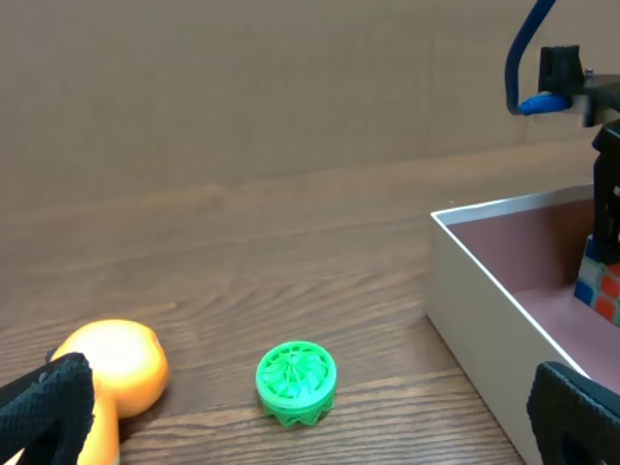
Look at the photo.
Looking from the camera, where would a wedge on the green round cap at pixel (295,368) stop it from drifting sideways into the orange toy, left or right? Left.
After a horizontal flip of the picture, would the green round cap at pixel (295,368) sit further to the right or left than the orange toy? Left.
